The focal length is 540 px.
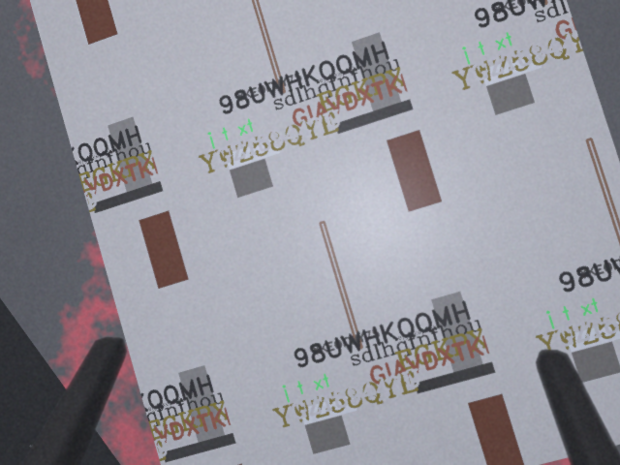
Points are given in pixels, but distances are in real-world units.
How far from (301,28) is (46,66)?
112mm

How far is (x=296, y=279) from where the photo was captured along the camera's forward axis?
218 mm

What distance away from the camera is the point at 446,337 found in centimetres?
20.8

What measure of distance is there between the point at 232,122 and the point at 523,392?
6.23 inches

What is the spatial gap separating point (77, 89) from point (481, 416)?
0.214 meters

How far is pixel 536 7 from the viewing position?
8.05 inches

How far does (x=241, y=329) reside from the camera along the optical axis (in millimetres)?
221

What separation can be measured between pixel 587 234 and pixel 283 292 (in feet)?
0.396

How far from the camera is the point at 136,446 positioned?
228 mm

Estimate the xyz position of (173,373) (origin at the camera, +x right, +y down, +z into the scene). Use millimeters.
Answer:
(-56, 59, 225)

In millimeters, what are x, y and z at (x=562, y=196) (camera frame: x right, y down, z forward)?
(97, -14, 202)

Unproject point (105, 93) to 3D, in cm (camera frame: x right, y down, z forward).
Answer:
(-8.7, -5.9, 23.2)

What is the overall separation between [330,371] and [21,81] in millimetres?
181

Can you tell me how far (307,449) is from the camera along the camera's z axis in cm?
21.6

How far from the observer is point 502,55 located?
0.677 ft

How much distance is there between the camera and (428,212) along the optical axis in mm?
210

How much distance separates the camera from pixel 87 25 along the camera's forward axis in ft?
0.766
